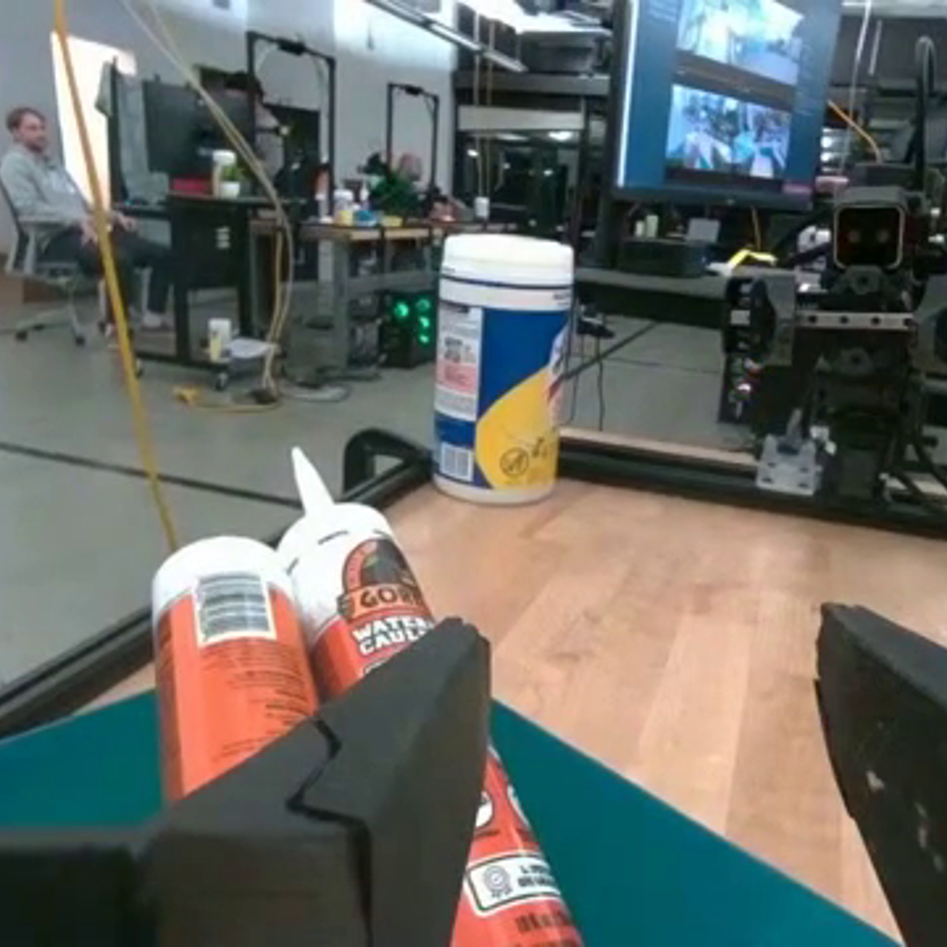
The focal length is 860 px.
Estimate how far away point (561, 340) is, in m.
0.69
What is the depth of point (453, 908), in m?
0.08
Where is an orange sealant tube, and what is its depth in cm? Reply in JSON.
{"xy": [235, 685], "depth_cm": 25.4}
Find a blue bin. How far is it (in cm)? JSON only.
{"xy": [67, 777], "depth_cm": 31.1}
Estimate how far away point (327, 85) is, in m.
5.29
